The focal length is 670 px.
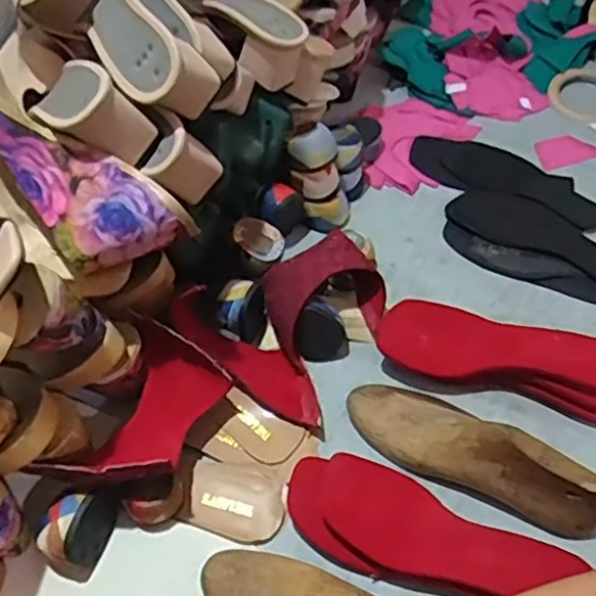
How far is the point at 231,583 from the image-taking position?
0.507 m

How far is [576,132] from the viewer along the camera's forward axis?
2.954ft

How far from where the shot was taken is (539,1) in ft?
3.599

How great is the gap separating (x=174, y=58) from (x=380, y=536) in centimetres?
40.4

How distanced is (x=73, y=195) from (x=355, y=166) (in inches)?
14.57

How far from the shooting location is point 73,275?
0.556 meters

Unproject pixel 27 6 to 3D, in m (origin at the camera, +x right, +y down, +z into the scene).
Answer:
(-0.232, -0.250, 0.638)

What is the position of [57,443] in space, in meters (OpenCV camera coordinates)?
(-0.191, 0.117, 0.551)

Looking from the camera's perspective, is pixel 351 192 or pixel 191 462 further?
pixel 351 192

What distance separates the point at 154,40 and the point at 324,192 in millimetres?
278

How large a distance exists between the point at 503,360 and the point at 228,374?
25.7 centimetres

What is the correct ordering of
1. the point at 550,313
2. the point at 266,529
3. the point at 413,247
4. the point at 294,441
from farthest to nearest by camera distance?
the point at 413,247 > the point at 550,313 > the point at 294,441 > the point at 266,529

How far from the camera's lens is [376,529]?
526 mm

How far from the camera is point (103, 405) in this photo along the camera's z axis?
2.184ft

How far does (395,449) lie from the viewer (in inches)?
23.10

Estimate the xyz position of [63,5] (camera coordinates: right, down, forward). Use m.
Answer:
(-0.199, -0.250, 0.630)

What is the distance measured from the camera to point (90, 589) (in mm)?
546

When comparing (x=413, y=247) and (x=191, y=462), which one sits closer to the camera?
(x=191, y=462)

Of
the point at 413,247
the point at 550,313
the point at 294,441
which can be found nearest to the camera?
the point at 294,441

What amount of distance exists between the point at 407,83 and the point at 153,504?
26.48 inches

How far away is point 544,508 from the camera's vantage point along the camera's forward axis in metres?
0.528

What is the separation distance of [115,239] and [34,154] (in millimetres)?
89

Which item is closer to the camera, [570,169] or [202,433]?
[202,433]
